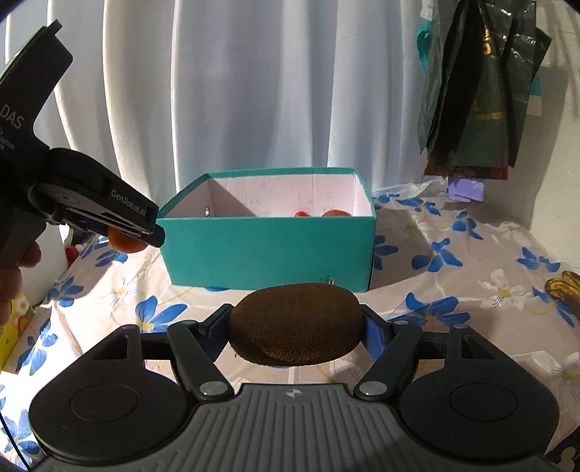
Is it the wide kiwi at [295, 325] or the surface at [225, 174] that's farther from the camera?
1: the surface at [225, 174]
2: the wide kiwi at [295, 325]
=> 1
Tell me if the surface at [90, 113] is beyond 30 centimetres from the camera.
1: Yes
2: No
=> 1
What's the camera depth reading for the surface at [236, 59]?
1: 92.4 centimetres
2: 44.0 centimetres
3: 194.1 centimetres
=> 2
From this vantage point, how far off is the surface at [88, 139]?
1: 45.4 centimetres
2: 185.5 centimetres
3: 22.4 centimetres
4: 91.8 centimetres
=> 1
